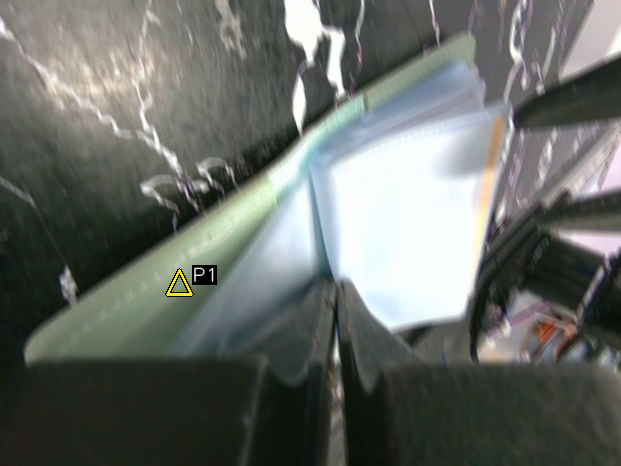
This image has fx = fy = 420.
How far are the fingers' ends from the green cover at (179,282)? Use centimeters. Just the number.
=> 6.7
